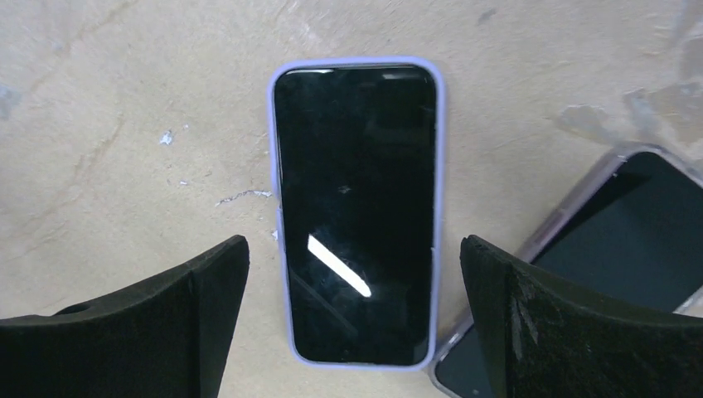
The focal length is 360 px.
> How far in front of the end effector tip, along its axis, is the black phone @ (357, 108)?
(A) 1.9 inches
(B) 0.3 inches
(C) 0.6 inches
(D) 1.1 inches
A
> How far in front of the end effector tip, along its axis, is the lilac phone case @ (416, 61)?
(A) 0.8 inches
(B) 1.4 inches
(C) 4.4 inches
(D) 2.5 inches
D
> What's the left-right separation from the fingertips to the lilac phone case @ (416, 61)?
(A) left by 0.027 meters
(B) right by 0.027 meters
B
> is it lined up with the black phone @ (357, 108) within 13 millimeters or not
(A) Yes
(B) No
B
